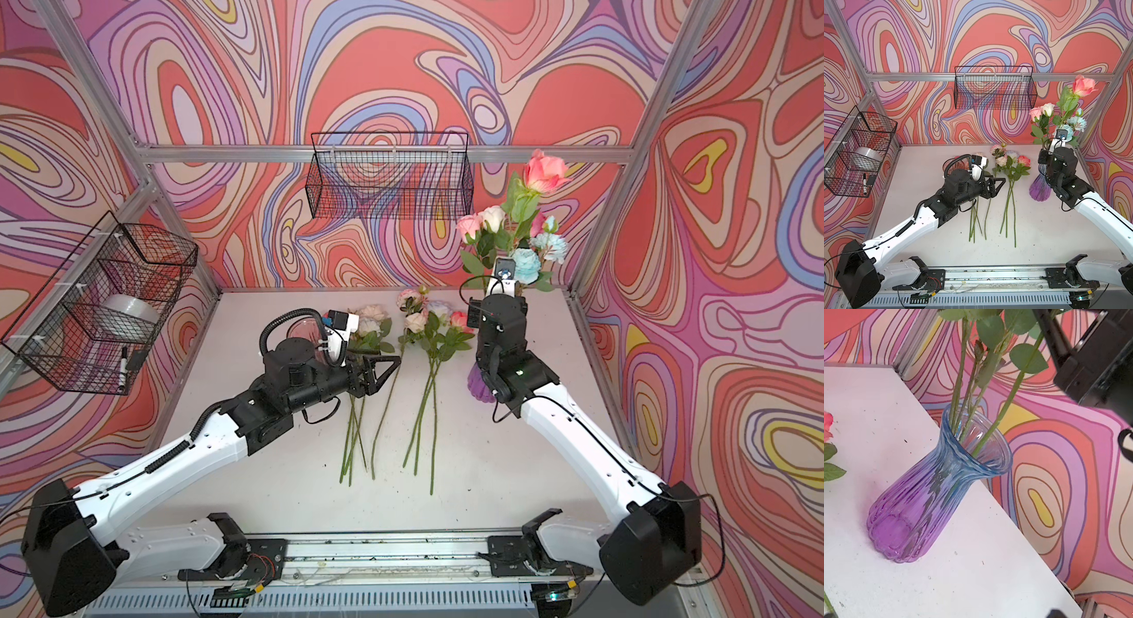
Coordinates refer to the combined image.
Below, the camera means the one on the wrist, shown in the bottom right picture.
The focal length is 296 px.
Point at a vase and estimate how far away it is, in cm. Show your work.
Position in the image: (926, 496)
Edges: (886, 558), (990, 423)
Size in pixels = sqrt((990 - 886)^2 + (558 - 423)^2) = 170 px
Physical size ≈ 22.7 cm
Depth = focal length * physical size / size in pixels = 296 * 22.7 / 170 = 39.5 cm
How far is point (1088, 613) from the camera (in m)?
0.626
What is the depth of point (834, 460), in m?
0.492
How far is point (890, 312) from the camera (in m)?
0.699
